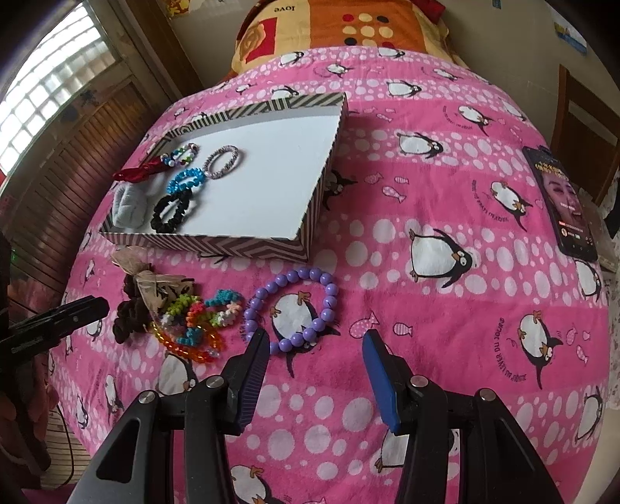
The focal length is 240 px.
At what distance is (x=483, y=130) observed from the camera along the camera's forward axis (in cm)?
20.3

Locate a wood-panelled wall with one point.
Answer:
(69, 163)

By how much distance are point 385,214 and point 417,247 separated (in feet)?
0.132

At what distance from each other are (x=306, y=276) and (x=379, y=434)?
0.410 ft

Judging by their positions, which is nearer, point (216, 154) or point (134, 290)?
point (134, 290)

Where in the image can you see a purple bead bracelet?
(294,308)

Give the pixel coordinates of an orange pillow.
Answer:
[341, 30]

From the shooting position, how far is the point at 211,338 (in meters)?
0.173

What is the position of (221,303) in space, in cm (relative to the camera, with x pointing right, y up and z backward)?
(-7.5, -2.3, -18.7)

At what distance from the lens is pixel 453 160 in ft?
0.658

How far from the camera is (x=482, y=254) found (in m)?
0.158

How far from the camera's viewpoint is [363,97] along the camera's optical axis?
10.69 inches

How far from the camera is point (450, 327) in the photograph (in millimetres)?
144

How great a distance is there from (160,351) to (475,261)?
28.5cm

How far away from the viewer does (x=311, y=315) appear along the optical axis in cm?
17.0

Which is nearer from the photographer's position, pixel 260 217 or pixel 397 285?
pixel 397 285

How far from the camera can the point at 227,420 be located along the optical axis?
0.063 metres

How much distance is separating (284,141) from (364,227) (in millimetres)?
164

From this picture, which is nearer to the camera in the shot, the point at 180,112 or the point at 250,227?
the point at 250,227

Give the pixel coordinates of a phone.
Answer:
(561, 202)

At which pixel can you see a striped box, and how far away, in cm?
(310,216), 16.8 cm

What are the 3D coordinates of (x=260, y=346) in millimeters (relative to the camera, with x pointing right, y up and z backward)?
(-23, -32, -104)
